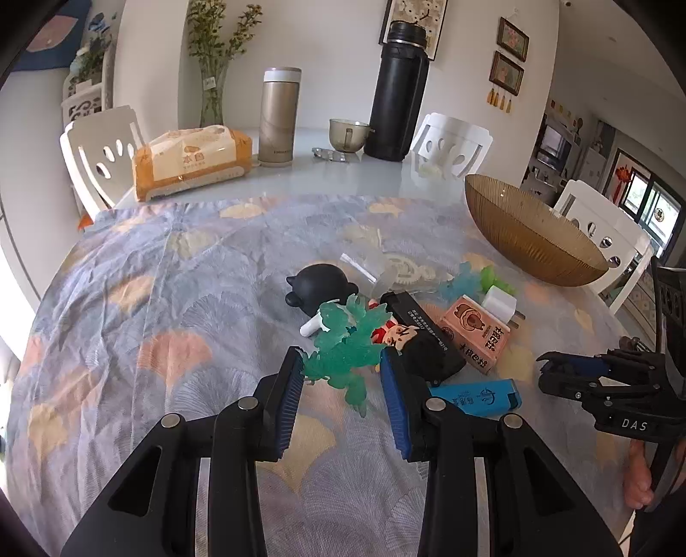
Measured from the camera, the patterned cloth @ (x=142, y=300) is 169 mm away.
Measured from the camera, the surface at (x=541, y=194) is 3315 mm away.
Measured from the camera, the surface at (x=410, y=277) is 225 mm away.
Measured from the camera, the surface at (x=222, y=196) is 325 mm away.
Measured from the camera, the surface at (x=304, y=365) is 114 mm away.
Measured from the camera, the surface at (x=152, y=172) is 279 mm away.
